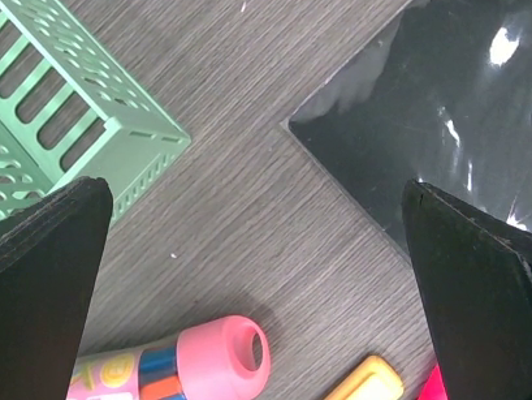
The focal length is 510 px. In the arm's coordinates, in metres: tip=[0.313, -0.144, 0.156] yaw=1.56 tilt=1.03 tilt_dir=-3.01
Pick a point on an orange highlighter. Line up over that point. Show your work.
Orange highlighter: at (362, 399)
Where the gripper would land: (315, 195)
Error right in the picture: about 0.024 m
Error up in the picture: about -0.103 m
Picture right, in the arm's axes = (cos(yaw), sin(yaw)) = (cos(1.56), sin(1.56)) = (0.011, 1.000)
Picture up, in the arm's axes = (-sin(yaw), cos(yaw)) = (-1.000, 0.011)
Move = error right * picture right + error up * picture up = 0.024 * (0.011, 1.000) + (-0.103) * (-1.000, 0.011) = (0.103, 0.023) m
Goal = tip + move = (0.313, -0.144) + (0.103, 0.023) = (0.416, -0.121) m
Distance to move = sqrt(0.103^2 + 0.023^2) = 0.106 m
Lined up before moving (within 0.02 m)? 0.106 >= 0.02, so no
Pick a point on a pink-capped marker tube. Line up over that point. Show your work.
Pink-capped marker tube: at (203, 370)
Where the gripper would land: (315, 195)
Error right in the picture: about -0.050 m
Error up in the picture: about -0.085 m
Picture right, in the arm's axes = (cos(yaw), sin(yaw)) = (cos(1.56), sin(1.56)) = (0.011, 1.000)
Picture up, in the arm's axes = (-sin(yaw), cos(yaw)) = (-1.000, 0.011)
Move = error right * picture right + error up * picture up = -0.050 * (0.011, 1.000) + (-0.085) * (-1.000, 0.011) = (0.084, -0.051) m
Goal = tip + move = (0.313, -0.144) + (0.084, -0.051) = (0.397, -0.195) m
Distance to move = sqrt(0.084^2 + (-0.051)^2) = 0.098 m
Lined up before moving (within 0.02 m)? 0.098 >= 0.02, so no
